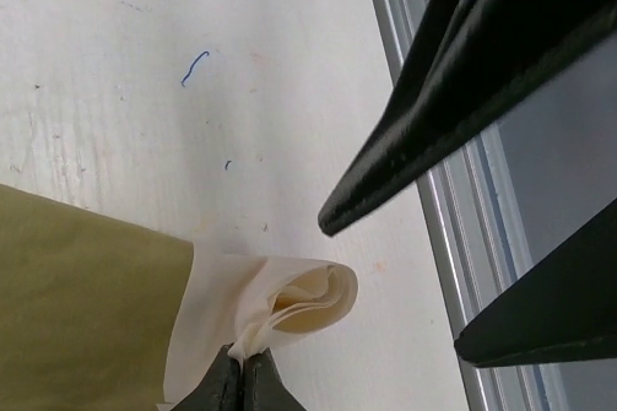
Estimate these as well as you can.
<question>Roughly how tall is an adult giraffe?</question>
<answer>About 4.5 to 5.5 metres</answer>
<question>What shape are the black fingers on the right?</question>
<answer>They are long and taper to blunt points.</answer>
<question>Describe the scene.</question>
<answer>A piece of olive green and cream fabric lies on a scuffed white surface, with its cream end bunched up at dark pointed tips. Large black pointed fingers reach in from the right. Along the right side, a ribbed metallic strip borders a grey area.</answer>
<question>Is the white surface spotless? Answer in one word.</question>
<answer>No</answer>
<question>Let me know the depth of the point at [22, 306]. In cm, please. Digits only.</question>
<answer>13.7</answer>
